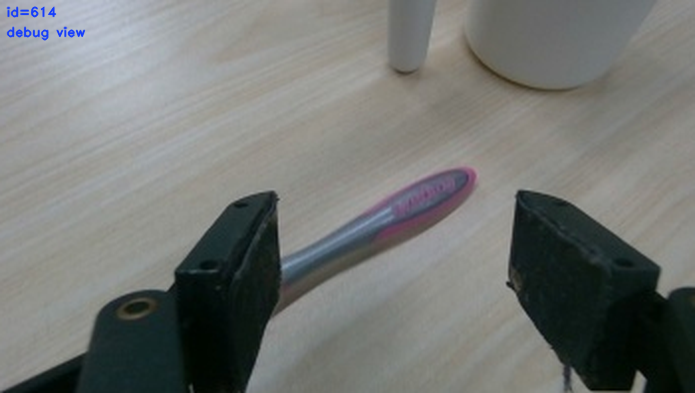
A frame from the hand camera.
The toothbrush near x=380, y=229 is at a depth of 0.151 m.
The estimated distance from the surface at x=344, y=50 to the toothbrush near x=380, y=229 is 0.095 m.
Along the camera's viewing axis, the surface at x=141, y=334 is 0.062 m out.
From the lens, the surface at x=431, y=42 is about 0.203 m away.
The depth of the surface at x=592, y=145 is 0.171 m.
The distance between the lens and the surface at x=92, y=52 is 0.201 m.
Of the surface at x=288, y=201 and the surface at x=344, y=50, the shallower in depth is the surface at x=288, y=201.
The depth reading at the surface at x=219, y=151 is 0.172 m.
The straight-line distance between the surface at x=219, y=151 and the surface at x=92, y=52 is 0.088 m.
